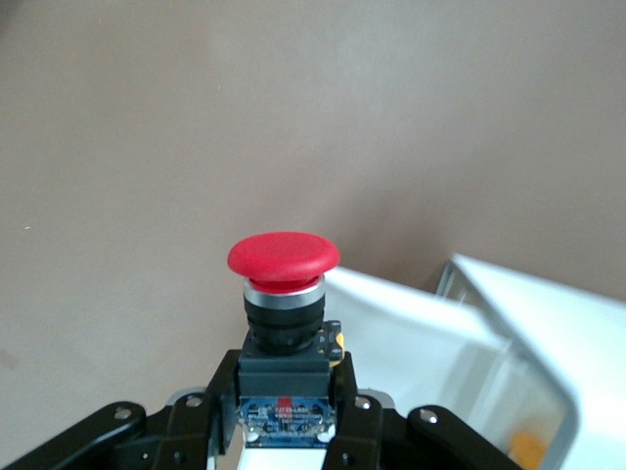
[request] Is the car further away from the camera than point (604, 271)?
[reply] no car in view
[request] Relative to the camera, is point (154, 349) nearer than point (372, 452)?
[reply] no
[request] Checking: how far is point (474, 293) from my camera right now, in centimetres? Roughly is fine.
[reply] roughly 37 centimeters
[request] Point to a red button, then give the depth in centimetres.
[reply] (284, 257), 13 centimeters
